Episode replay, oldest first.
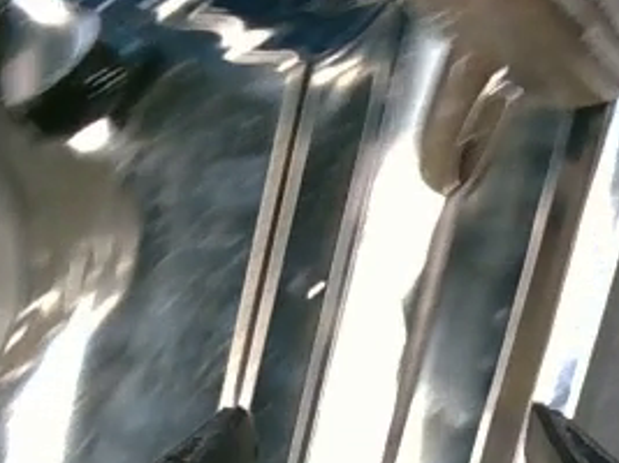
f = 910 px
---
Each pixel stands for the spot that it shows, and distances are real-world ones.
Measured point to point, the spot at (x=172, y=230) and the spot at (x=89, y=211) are 0.9 inches apart.
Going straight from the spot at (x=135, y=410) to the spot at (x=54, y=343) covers 1.2 inches.
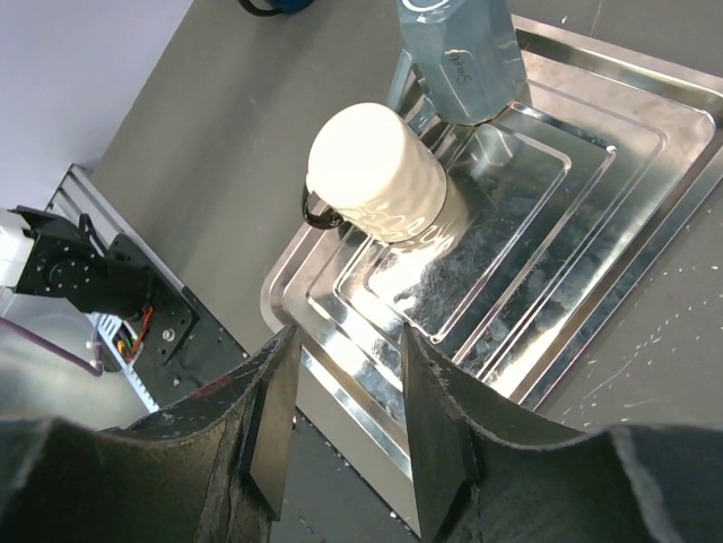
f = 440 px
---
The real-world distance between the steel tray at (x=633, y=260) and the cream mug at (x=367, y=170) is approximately 7.5 inches.
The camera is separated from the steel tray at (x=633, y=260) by 11.7 inches.
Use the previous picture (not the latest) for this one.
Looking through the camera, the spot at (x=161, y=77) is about 9.7 inches away.
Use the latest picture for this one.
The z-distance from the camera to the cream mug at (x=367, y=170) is 12.4 inches.
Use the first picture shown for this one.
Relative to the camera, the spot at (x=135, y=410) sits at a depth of 10.1 inches.
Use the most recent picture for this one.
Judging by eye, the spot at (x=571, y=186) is 13.0 inches from the camera.
